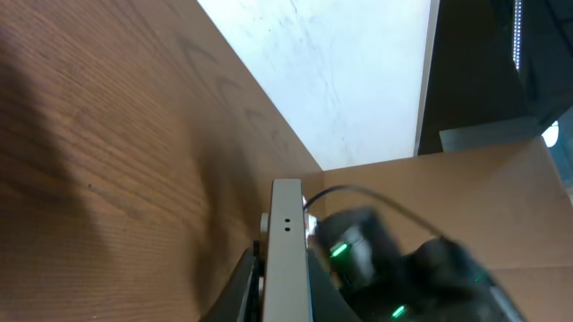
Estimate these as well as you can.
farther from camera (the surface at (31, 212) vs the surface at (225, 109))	The surface at (225, 109).
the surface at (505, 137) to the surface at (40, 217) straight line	123.4 cm.
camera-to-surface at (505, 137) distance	100.4 cm.
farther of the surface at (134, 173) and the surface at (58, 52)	The surface at (134, 173).
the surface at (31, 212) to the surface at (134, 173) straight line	9.8 cm.
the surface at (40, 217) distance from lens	20.8 cm.
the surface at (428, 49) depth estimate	60.4 cm.
